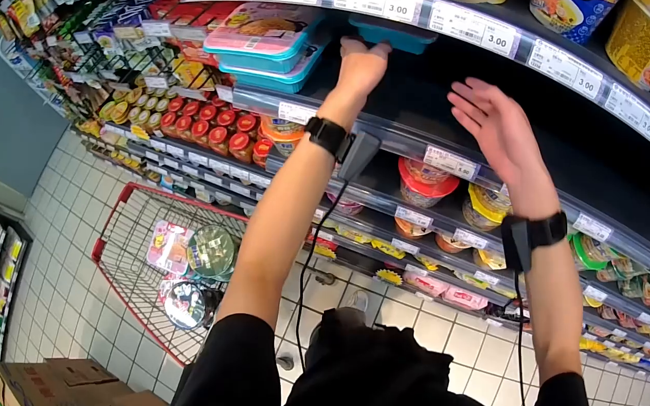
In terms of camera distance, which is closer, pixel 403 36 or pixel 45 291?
pixel 403 36

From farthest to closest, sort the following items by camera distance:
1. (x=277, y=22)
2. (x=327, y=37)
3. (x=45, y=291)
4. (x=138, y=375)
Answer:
(x=45, y=291), (x=138, y=375), (x=327, y=37), (x=277, y=22)

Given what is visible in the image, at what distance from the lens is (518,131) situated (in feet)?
1.01

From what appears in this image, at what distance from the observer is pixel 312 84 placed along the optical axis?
0.61m

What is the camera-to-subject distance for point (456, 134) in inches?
20.67

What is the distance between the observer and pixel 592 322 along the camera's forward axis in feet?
3.12

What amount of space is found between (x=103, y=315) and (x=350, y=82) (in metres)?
2.18

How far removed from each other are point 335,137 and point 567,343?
0.41 metres

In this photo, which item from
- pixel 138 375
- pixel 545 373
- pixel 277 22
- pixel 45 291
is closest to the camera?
pixel 545 373

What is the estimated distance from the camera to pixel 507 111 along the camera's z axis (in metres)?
0.31

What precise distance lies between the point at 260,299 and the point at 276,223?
3.62 inches

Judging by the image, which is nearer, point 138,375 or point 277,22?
point 277,22

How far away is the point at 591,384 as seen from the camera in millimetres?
1300

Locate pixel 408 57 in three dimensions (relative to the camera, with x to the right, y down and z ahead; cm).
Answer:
(17.1, -30.5, 59.6)

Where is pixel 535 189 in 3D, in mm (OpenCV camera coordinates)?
(241, -20, 309)

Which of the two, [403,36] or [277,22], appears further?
[403,36]

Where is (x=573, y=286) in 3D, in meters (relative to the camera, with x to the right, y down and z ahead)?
(0.310, 0.098, 0.297)

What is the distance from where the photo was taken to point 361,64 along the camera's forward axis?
399 mm

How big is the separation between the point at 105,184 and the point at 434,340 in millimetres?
2513

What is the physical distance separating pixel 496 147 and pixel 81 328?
2.47 metres

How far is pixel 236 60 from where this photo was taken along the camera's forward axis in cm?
51.1

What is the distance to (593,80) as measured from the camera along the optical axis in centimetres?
23.8

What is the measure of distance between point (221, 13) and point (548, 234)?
692 millimetres
